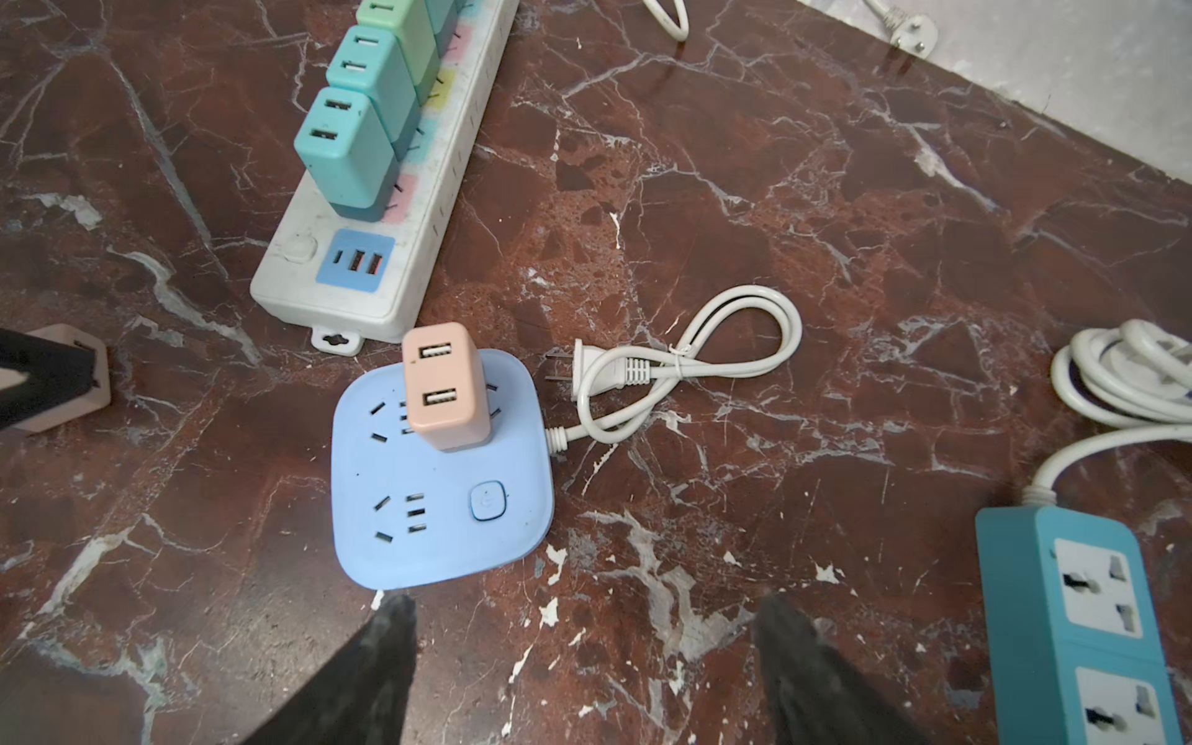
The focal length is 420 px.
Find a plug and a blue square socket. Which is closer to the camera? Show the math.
Plug: pixel (449, 420), depth ≈ 15.8 cm
Blue square socket: pixel (341, 143), depth ≈ 19.7 cm
Comparison: 15.8 < 19.7
Closer: plug
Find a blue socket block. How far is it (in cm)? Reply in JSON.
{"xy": [366, 68], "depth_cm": 21.1}
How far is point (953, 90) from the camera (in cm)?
34.0
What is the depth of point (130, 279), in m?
0.252
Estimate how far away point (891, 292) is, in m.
0.274
